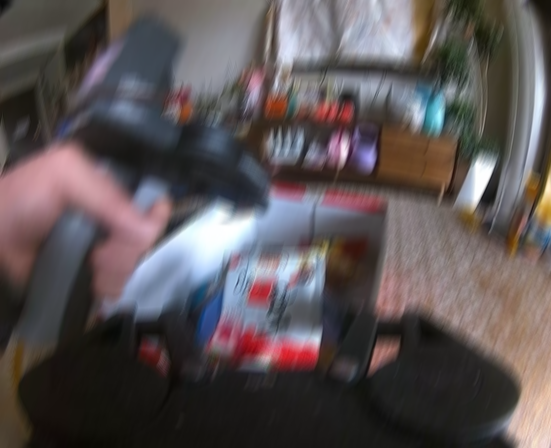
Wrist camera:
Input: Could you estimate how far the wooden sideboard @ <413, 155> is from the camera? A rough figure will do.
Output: about 1274 mm
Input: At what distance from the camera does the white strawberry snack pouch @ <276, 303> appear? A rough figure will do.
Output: about 119 mm
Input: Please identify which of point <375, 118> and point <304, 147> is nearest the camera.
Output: point <375, 118>
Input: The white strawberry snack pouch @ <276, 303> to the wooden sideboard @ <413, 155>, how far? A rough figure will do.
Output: about 1502 mm
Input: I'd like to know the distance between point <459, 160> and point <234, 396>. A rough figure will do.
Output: about 1625 mm
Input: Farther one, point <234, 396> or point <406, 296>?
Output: point <406, 296>
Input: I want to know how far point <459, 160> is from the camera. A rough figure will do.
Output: about 1150 mm
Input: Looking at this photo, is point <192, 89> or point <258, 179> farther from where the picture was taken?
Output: point <192, 89>
